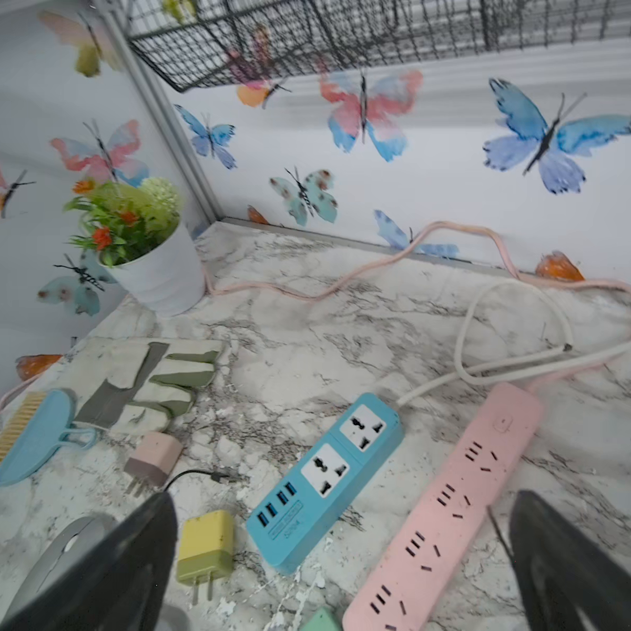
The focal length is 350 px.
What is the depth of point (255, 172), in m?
0.640
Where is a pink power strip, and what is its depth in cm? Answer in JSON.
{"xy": [399, 594], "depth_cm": 25.2}
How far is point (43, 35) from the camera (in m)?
0.514
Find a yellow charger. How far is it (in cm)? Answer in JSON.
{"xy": [206, 540], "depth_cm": 30.4}
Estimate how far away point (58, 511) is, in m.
0.387
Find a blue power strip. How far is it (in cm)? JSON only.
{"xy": [304, 505], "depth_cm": 30.0}
